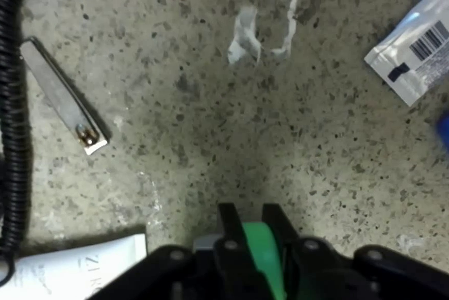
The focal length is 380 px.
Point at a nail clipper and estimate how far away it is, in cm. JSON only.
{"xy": [65, 95], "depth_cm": 17.7}
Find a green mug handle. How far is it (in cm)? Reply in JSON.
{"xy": [265, 258], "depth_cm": 14.2}
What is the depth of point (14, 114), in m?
0.18
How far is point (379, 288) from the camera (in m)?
0.12
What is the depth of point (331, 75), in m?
0.19
